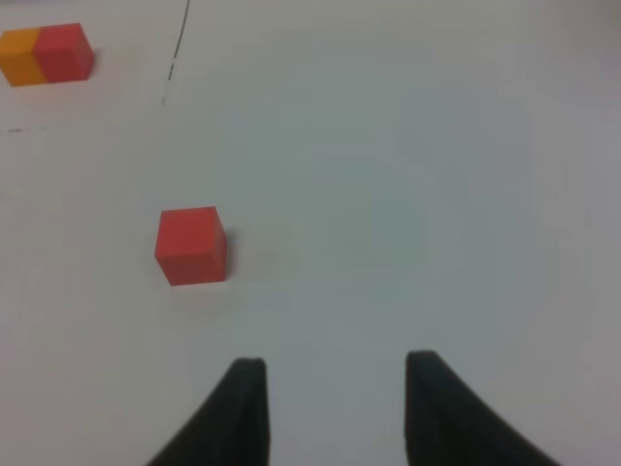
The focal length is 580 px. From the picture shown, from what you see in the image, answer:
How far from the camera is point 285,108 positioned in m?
0.518

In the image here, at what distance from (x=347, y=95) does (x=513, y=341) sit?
26.5cm

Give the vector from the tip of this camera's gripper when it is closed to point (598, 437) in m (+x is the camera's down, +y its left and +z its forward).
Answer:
(0.002, -0.042, -0.024)

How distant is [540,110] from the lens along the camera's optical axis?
1.609 ft

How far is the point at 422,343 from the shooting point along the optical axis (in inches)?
14.35

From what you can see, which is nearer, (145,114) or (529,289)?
(529,289)

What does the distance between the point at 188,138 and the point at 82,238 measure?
124 millimetres

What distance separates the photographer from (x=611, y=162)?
17.63 inches

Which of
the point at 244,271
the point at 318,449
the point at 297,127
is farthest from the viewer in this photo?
the point at 297,127

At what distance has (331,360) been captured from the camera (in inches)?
14.25

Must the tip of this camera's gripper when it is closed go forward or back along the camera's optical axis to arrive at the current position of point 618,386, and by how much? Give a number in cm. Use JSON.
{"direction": "back", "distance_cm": 2.2}

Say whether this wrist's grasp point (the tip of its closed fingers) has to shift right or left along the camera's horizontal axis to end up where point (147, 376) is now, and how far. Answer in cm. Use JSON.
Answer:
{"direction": "left", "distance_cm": 10.5}

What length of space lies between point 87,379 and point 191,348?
0.066m

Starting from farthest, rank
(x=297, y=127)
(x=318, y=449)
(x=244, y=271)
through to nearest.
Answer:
(x=297, y=127)
(x=244, y=271)
(x=318, y=449)

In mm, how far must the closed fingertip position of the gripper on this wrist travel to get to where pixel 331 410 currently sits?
234

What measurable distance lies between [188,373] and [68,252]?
0.144 metres

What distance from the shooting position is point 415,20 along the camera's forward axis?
1.924ft

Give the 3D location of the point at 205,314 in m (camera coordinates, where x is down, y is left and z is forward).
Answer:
(0.052, 0.069, 0.391)

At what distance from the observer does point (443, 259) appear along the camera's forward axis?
40.3 centimetres

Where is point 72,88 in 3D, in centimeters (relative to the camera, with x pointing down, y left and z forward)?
(-14.0, 22.4, 56.0)

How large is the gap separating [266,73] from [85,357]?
1.006 ft

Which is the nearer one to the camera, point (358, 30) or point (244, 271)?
point (244, 271)

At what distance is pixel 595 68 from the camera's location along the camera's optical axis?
51.9 cm

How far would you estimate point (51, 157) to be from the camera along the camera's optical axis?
0.501m

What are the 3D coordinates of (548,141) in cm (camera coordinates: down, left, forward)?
(-7.6, -19.0, 46.7)

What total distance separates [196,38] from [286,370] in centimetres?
38.2

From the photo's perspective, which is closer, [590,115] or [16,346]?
[16,346]
